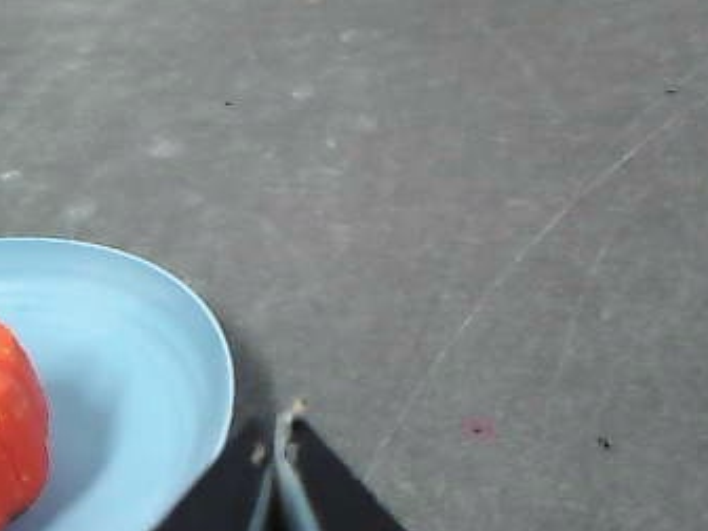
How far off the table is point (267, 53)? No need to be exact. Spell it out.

zero millimetres

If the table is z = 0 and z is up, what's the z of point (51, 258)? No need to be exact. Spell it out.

twenty-one millimetres

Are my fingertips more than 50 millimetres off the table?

yep

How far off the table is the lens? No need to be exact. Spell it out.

two hundred fourteen millimetres

